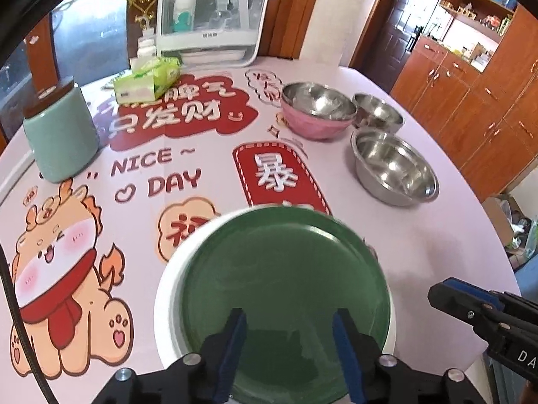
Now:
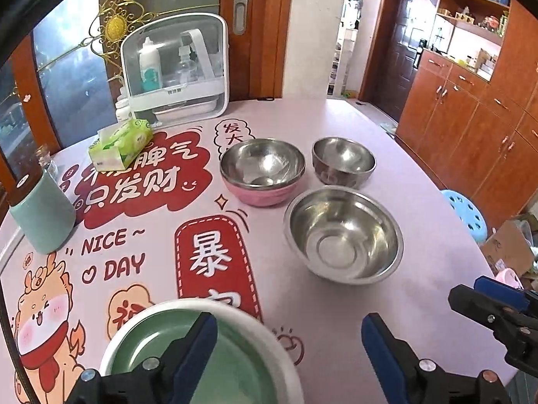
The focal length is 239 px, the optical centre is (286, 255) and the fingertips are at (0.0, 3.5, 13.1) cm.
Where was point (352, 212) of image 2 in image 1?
[394, 155]
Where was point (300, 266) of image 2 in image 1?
[359, 190]
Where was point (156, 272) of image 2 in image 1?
[217, 186]
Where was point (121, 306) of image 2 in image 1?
[176, 221]
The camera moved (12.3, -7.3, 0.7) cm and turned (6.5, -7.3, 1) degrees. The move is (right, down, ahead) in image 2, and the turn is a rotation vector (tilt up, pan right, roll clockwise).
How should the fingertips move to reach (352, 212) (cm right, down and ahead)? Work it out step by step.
Match in image 1: (394, 155)
Lens distortion: too large to triangulate
Depth by eye ≈ 32.6 cm
Right of the camera ≈ 9.3 cm
Down from the camera ≈ -6.0 cm
From the fingertips = (right, down, depth) - fingertips = (9.3, -6.0, 32.6) - (0.0, 3.5, 13.1) = (9.3, -9.5, 19.5) cm
Would closing now pinch that exact spot? no
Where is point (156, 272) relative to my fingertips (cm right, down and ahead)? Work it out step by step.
Match in image 1: (217, 186)
Lens distortion: too large to triangulate
Depth by eye ≈ 27.8 cm
Right of the camera ≈ -17.0 cm
Down from the camera ≈ 2.3 cm
From the fingertips = (right, down, depth) - fingertips = (-17.0, 2.3, 27.8) - (0.0, 3.5, 13.1) = (-17.0, -1.2, 14.7) cm
Would closing now pinch that exact spot? no
